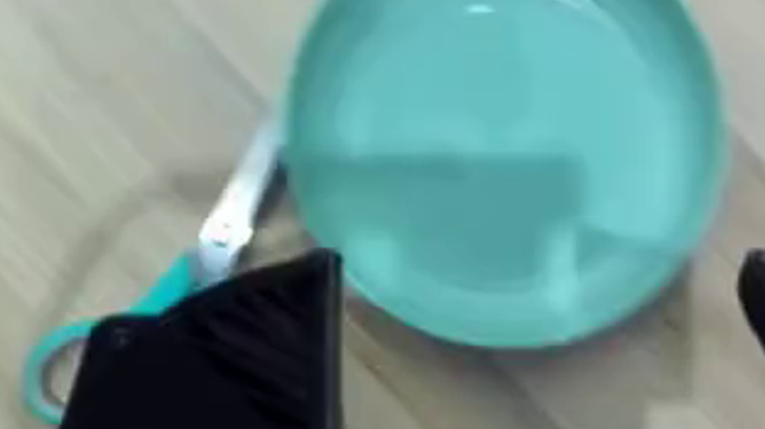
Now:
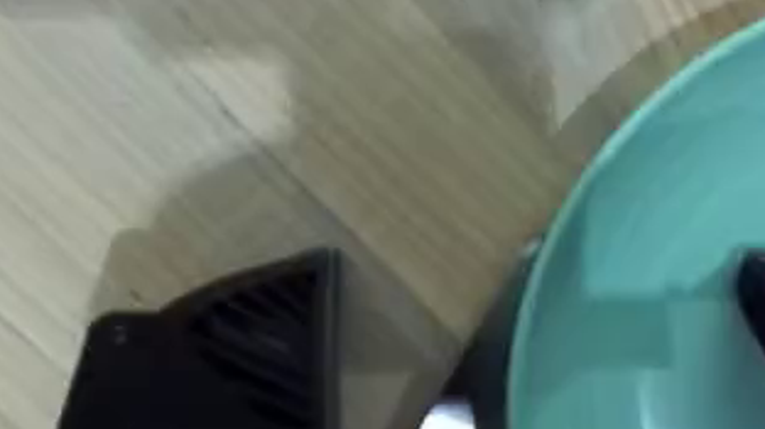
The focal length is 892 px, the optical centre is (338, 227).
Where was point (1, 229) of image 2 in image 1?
[39, 59]
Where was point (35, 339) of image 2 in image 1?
[50, 114]
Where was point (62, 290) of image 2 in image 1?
[66, 90]
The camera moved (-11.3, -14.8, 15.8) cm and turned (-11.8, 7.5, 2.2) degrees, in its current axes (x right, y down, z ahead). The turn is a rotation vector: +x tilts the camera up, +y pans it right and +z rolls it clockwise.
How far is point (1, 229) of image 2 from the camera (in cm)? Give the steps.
Same point in image 1: (39, 59)
Lens distortion: small
Without the rotation = (39, 59) rotated by (11.8, -7.5, -2.2) degrees = (-134, -142)
Shift in y = -142 − 229 = -371 px
Pixels from centre = -142 − 227 = -369 px
Depth = (focal length × move down − pixels from centre × move ahead) / shift = (892 × (-14.8) − (-369) × 15.8) / (-371) = (-13201.6 − (-5830.2)) / (-371) = -7371.4 / (-371) = 19.9 cm
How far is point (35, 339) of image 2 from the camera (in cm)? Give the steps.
Same point in image 1: (50, 114)
Lens distortion: small
Without the rotation = (50, 114) rotated by (11.8, -7.5, -2.2) degrees = (-113, -78)
Shift in y = -78 − 339 = -417 px
Pixels from centre = -78 − 227 = -305 px
Depth = (focal length × move down − pixels from centre × move ahead) / shift = (892 × (-14.8) − (-305) × 15.8) / (-417) = (-13201.6 − (-4819)) / (-417) = -8382.6 / (-417) = 20.1 cm
